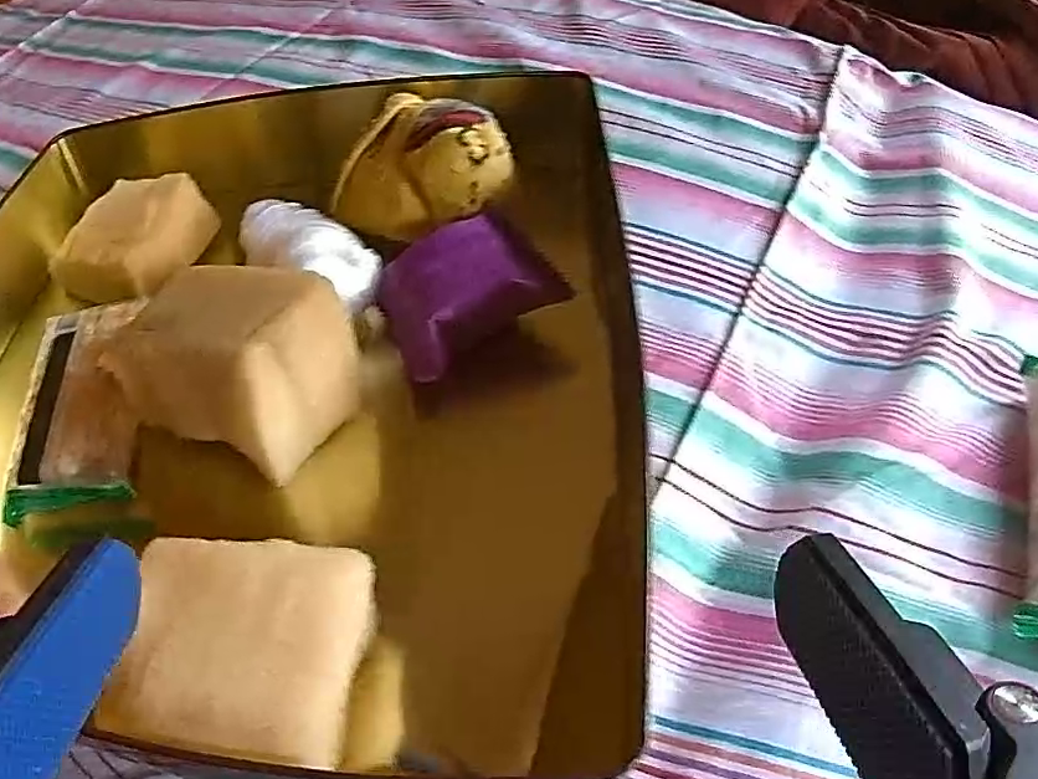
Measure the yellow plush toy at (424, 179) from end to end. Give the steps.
Actual size: about 6.4 cm
Endpoints: (393, 243), (464, 100)
Size in pixels = sqrt((464 - 393)^2 + (243 - 100)^2) = 160 px
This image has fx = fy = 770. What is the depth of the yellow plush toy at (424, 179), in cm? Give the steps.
Depth = focal length * actual size / size in pixels = 770 * 6.4 / 160 = 30.8 cm
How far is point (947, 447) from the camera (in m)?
0.219
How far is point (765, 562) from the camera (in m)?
0.210
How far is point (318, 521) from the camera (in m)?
0.239
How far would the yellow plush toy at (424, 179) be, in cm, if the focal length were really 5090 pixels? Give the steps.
Depth = focal length * actual size / size in pixels = 5090 * 6.4 / 160 = 203.6 cm
